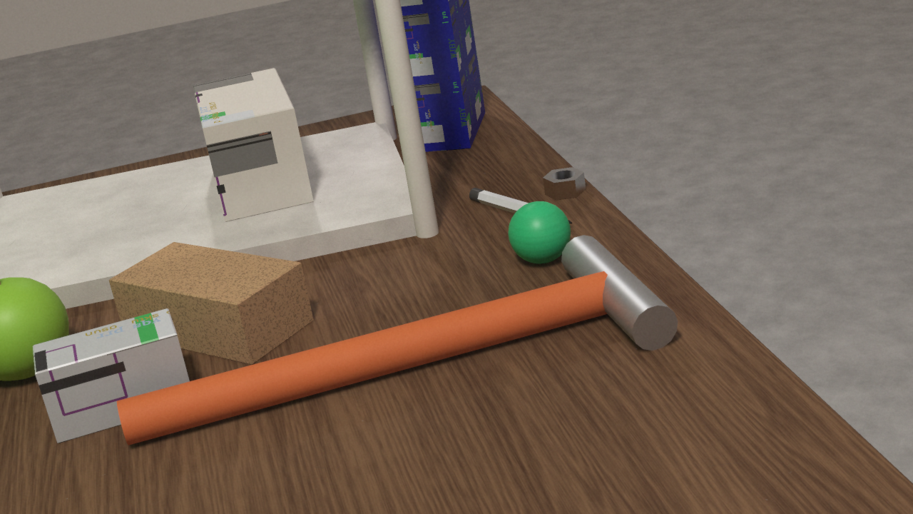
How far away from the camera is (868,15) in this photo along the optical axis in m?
4.037

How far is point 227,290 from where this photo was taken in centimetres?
77.1

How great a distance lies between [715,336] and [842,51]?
325.1 centimetres

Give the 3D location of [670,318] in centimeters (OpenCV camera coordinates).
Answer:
(11.7, 3.4, 71.2)

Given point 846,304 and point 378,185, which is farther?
point 846,304

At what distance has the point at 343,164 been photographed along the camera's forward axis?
101.6 centimetres

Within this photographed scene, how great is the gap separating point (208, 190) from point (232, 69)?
3.671 m

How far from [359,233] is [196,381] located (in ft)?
0.735

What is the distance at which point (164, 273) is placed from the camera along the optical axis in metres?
0.810

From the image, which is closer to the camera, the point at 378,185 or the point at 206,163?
the point at 378,185

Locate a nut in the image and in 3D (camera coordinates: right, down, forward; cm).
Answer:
(564, 183), at (7.6, -5.2, 92.4)

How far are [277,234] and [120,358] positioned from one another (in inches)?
8.38

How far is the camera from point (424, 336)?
72.5cm

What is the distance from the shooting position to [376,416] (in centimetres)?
69.6

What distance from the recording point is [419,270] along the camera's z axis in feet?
2.810

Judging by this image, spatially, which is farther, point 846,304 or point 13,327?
point 846,304

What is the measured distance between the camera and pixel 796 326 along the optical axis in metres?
2.360

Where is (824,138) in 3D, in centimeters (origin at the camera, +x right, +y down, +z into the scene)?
(89.1, -28.6, 316.4)
